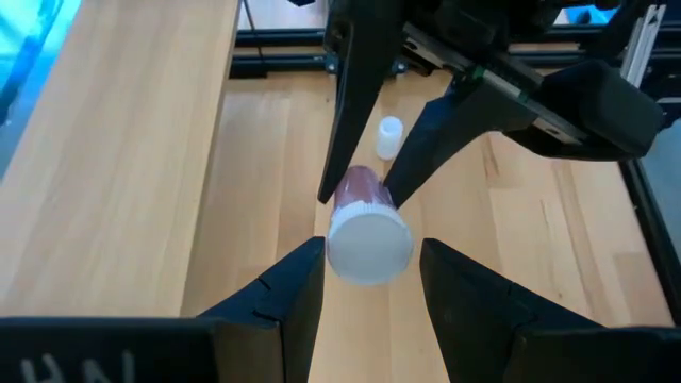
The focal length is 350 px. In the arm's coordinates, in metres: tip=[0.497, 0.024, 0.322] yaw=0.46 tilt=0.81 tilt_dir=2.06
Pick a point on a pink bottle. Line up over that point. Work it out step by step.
Pink bottle: pixel (369, 235)
Spot straight below the gripper: (375, 254)
Gap right in the picture ≈ -0.002 m
Gap up in the picture ≈ 0.003 m
Picture right, in the arm's axes = (cos(yaw), sin(yaw)) = (cos(0.46), sin(0.46)) = (0.896, 0.444)
Picture up, in the arm's axes = (-sin(yaw), cos(yaw)) = (-0.444, 0.896)
Move = gap right × picture right + gap up × picture up = -0.002 × (0.896, 0.444) + 0.003 × (-0.444, 0.896) = (-0.003, 0.002) m
Goal = tip + move = (0.497, 0.024) + (-0.003, 0.002) = (0.494, 0.026) m
Length of the move = √((-0.003)² + 0.002²) = 0.004 m
Lined up before moving (within 0.02 m)? 0.004 < 0.02, so yes
